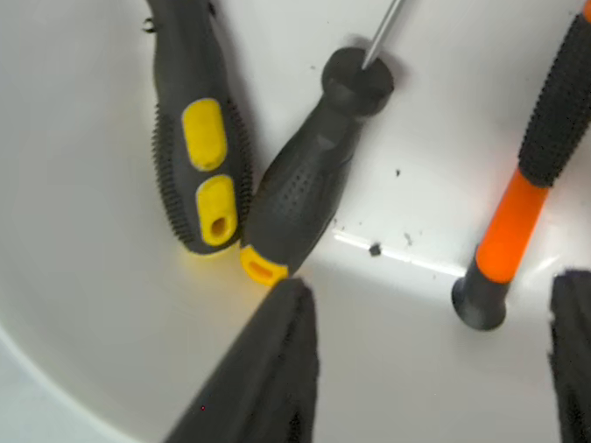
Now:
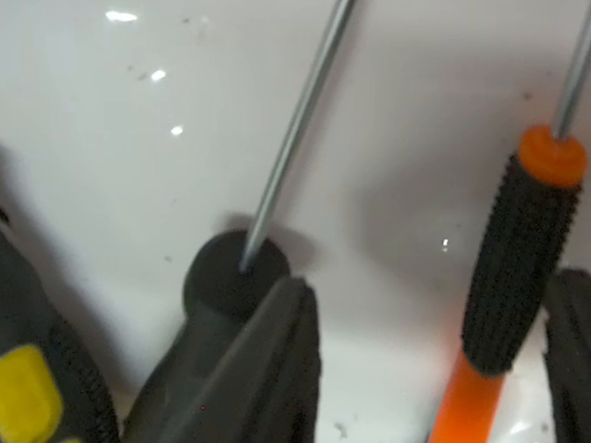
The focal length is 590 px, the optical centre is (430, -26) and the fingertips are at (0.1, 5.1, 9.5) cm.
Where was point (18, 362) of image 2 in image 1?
[207, 108]
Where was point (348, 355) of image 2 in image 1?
[420, 177]
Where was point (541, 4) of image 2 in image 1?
out of view
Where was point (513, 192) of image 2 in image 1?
[575, 38]
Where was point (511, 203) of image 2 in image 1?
[573, 46]
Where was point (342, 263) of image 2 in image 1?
[434, 84]
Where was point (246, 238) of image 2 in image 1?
[365, 53]
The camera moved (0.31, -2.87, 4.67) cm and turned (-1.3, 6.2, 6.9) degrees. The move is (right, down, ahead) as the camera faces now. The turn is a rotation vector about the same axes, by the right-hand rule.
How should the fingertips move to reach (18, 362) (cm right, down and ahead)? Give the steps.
In image 1: (207, 108)
Lens distortion: small
With the camera's turn undone = (207, 108) rotated by (1.3, -6.2, -6.9) degrees = (150, 131)
Parallax in y = 131 − 362 = -231 px
Pixels from centre = 131 − (-26) = 157 px
Depth = (focal length × move down − pixels from centre × move ahead) / parallax = (590 × (-2.87) − 157 × 4.67) / (-231) = (-1693.3 − 733.19) / (-231) = -2426.49 / (-231) = 10.5 cm
Right of the camera ≈ -7.3 cm
Down from the camera ≈ 6.5 cm
From the fingertips = (right, down, depth) − fingertips = (-7.3, 6.5, 10.5) − (0.1, 5.1, 9.5) = (-7.4, 1.4, 1.0) cm
Is that point where the fingertips would close? no
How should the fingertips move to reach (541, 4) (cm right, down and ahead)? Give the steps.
In image 1: out of view, so can't triangulate
Estimated depth ≈ 10.0 cm
Right of the camera = (x − centre x) × depth / focal length = (541 − 430) × 10.0 / 590 = 1.9 cm
Down from the camera = (y − centre y) × depth / focal length = (4 − (-26)) × 10.0 / 590 = 0.5 cm
From the fingertips = (right, down, depth) − fingertips = (1.9, 0.5, 10.0) − (0.1, 5.1, 9.5) = (1.8, -4.6, 0.5) cm
Is that point where the fingertips would close? no
